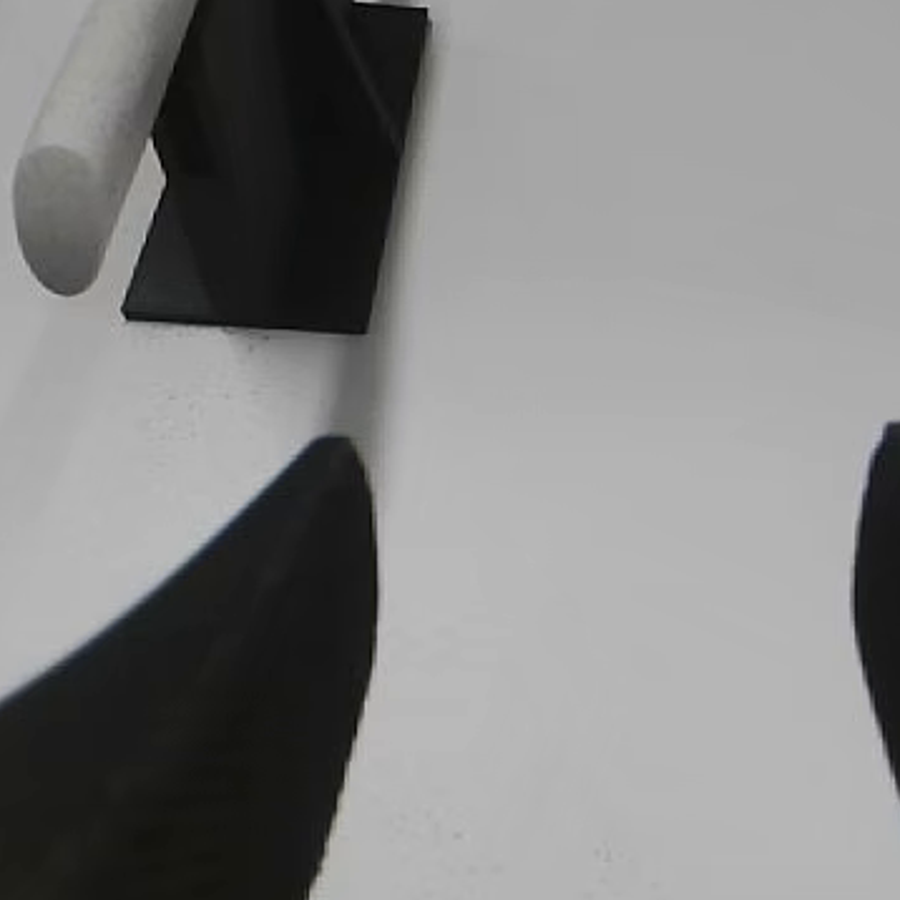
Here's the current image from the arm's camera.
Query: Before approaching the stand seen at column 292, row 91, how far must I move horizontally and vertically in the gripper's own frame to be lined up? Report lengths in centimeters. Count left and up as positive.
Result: (10.2, -4.0)
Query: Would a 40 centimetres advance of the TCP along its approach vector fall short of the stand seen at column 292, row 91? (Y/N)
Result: N
